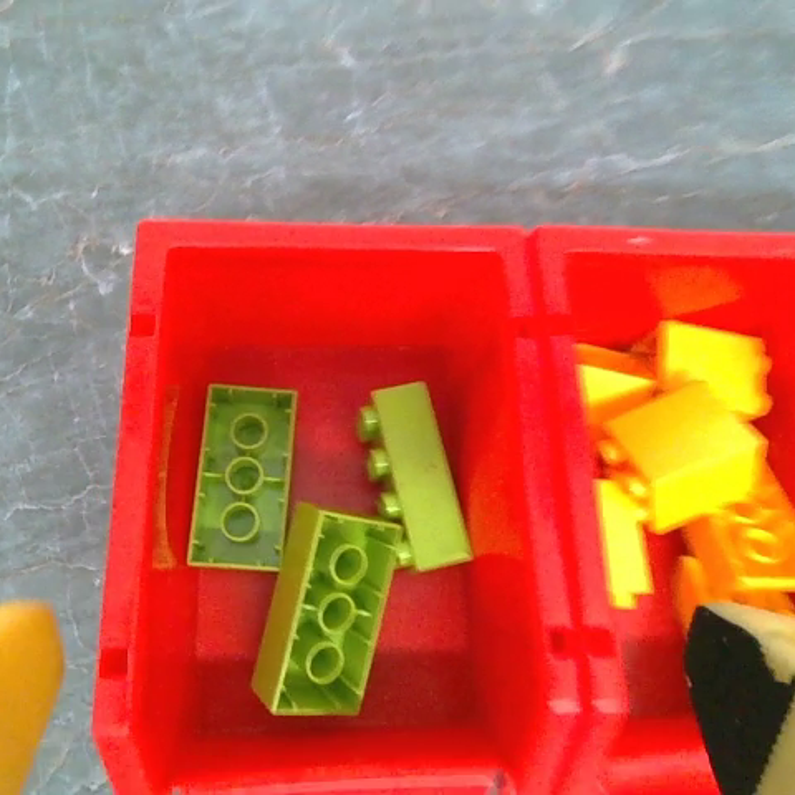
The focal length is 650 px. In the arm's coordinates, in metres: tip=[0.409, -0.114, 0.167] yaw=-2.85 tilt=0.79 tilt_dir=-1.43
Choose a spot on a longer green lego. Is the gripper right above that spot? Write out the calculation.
Longer green lego: at (340, 562)
Spot straight below the gripper: (315, 629)
Offset right in the image ≈ 0.007 m
Offset up in the image ≈ 0.021 m
Image right, in the arm's axes = (cos(yaw), sin(yaw)) = (cos(-2.85), sin(-2.85)) = (-0.958, -0.287)
Image up, in the arm's axes = (-sin(yaw), cos(yaw)) = (0.287, -0.958)
Move = offset right × image right + offset up × image up = 0.007 × (-0.958, -0.287) + 0.021 × (0.287, -0.958) = (-0.001, -0.022) m
Target = tip + move = (0.409, -0.114) + (-0.001, -0.022) = (0.408, -0.136) m
Distance to move = √((-0.001)² + (-0.022)²) = 0.022 m
Lined up (within 0.02 m)? 0.022 ≥ 0.02, so no
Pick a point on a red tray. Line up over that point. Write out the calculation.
Red tray: at (514, 686)
Spot straight below the gripper: (315, 629)
Offset right in the image ≈ 0.057 m
Offset up in the image ≈ -0.017 m
Image right, in the arm's axes = (cos(yaw), sin(yaw)) = (cos(-2.85), sin(-2.85)) = (-0.958, -0.287)
Image up, in the arm's axes = (-sin(yaw), cos(yaw)) = (0.287, -0.958)
Move = offset right × image right + offset up × image up = 0.057 × (-0.958, -0.287) + (-0.017) × (0.287, -0.958) = (-0.059, 0.000) m
Target = tip + move = (0.409, -0.114) + (-0.059, 0.000) = (0.350, -0.114) m
Distance to move = √((-0.059)² + 0.000²) = 0.059 m
Lined up before moving (within 0.02 m)? 0.059 ≥ 0.02, so no
